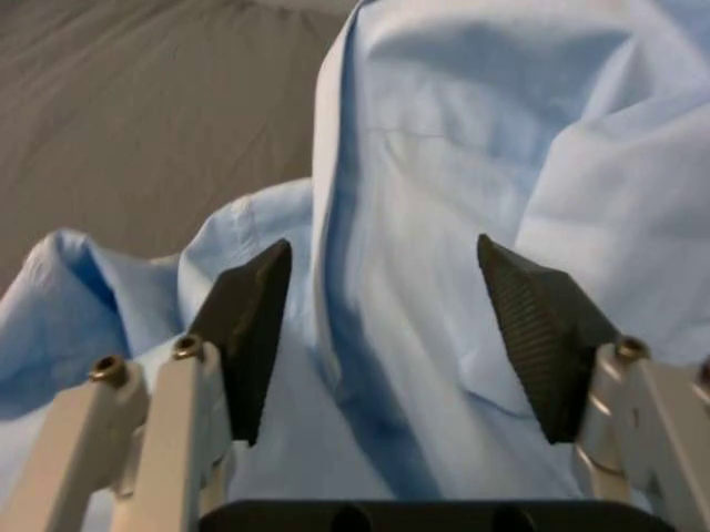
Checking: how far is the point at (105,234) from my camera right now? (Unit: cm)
33.5 cm.
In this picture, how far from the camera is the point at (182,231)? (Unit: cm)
32.6 cm from the camera.
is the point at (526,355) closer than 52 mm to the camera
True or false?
false
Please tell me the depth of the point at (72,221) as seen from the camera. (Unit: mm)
Roughly 352 mm.
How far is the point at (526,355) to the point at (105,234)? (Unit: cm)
Roughly 36.7 cm.
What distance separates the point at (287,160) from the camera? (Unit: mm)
349 mm, roughly.
